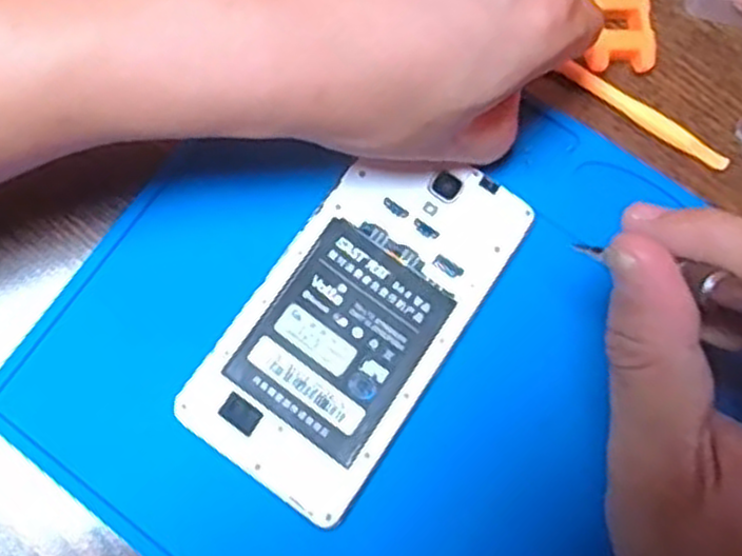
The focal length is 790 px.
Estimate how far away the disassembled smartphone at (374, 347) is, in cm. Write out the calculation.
Edges: (472, 169), (262, 485)
Physical size across the line of sight ≈ 14.1 cm
Size in the image = √((472 − 262)² + (485 − 169)²) = 379 px
Distance from the camera = focal length × physical size / size in the image = 790 × 14.1 / 379 = 29.4 cm
